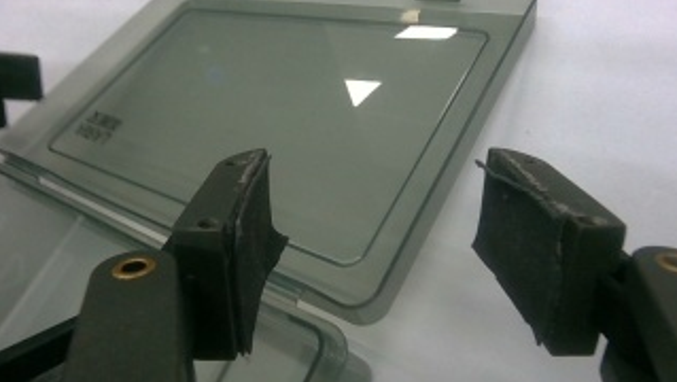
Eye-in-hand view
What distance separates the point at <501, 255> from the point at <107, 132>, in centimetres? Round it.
22 cm

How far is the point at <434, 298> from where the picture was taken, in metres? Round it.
0.14 m

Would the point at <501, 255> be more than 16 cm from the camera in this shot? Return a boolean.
False

